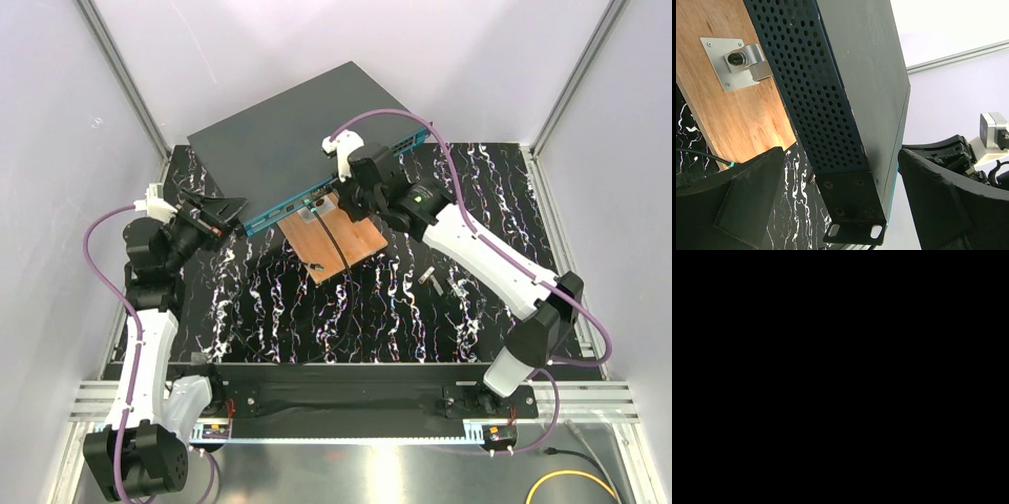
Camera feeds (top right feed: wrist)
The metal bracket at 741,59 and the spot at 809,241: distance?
48.5 cm
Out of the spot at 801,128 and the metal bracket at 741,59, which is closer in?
the spot at 801,128
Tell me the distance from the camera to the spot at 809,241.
55.3 cm
